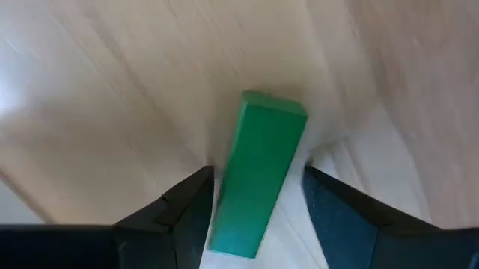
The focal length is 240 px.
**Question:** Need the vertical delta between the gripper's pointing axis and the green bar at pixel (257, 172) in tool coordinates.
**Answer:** Up 1 centimeter.

